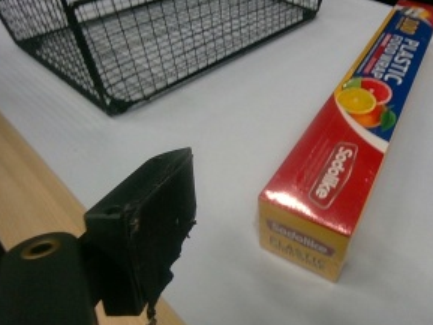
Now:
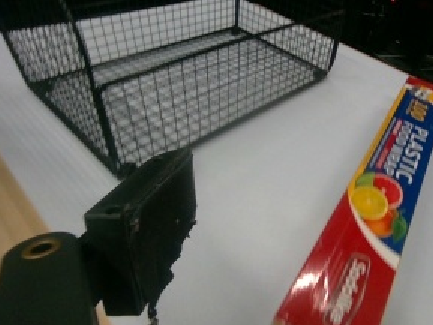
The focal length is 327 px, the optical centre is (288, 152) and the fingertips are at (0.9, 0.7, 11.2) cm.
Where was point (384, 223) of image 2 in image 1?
[371, 117]
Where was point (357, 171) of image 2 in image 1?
[344, 77]
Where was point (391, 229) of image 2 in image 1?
[379, 121]
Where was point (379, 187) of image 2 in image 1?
[367, 88]
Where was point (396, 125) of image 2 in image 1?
[385, 38]
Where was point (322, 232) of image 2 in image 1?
[307, 129]
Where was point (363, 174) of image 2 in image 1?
[350, 79]
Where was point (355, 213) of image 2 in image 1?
[342, 109]
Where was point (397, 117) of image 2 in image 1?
[387, 32]
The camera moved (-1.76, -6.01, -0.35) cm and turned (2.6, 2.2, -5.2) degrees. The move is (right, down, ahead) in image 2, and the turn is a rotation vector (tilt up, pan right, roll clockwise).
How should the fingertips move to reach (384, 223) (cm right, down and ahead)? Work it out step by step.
Same point in image 1: (371, 117)
Lens distortion: small
With the camera's turn undone = (371, 117) rotated by (-2.6, -2.2, 5.2) degrees = (360, 139)
Disparity in y = 139 - 223 = -84 px
Pixels from centre = 139 - 152 = -13 px
Depth = (focal length · move down - pixels from centre · move ahead) / disparity = (327 · (-6.01) - (-13) · (-0.35)) / (-84) = (-1965.27 - 4.55) / (-84) = -1969.82 / (-84) = 23.5 cm
Right of the camera = (x - centre x) · depth / focal length = (384 - 288) · 23.5 / 327 = 6.9 cm
Down from the camera = (y - centre y) · depth / focal length = (223 - 152) · 23.5 / 327 = 5.1 cm
Offset = (right, down, depth) - fingertips = (6.9, 5.1, 23.5) - (0.9, 0.7, 11.2) = (6.0, 4.4, 12.3) cm
Between the fingers? no
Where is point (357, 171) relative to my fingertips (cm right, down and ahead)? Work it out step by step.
Same point in image 1: (344, 77)
Lens distortion: small
With the camera's turn undone = (344, 77) rotated by (-2.6, -2.2, 5.2) degrees = (337, 98)
Disparity in y = 98 - 171 = -73 px
Pixels from centre = 98 - 152 = -54 px
Depth = (focal length · move down - pixels from centre · move ahead) / disparity = (327 · (-6.01) - (-54) · (-0.35)) / (-73) = (-1965.27 - 18.9) / (-73) = -1984.17 / (-73) = 27.2 cm
Right of the camera = (x - centre x) · depth / focal length = (357 - 288) · 27.2 / 327 = 5.7 cm
Down from the camera = (y - centre y) · depth / focal length = (171 - 152) · 27.2 / 327 = 1.6 cm
Offset = (right, down, depth) - fingertips = (5.7, 1.6, 27.2) - (0.9, 0.7, 11.2) = (4.8, 0.9, 16.0) cm
Between the fingers? no
